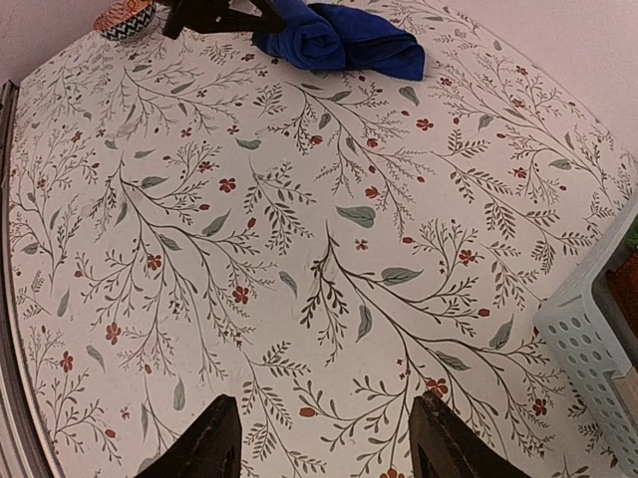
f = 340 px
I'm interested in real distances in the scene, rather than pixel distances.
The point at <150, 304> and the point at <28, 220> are 23.0 cm apart.
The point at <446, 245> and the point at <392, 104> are 16.3 cm apart.
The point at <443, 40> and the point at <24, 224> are 58.4 cm apart.
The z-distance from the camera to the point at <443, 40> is 38.1 cm.
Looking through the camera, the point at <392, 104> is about 33.1 cm away.
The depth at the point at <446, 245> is 26.3 cm.
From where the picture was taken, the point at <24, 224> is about 30.3 cm away.
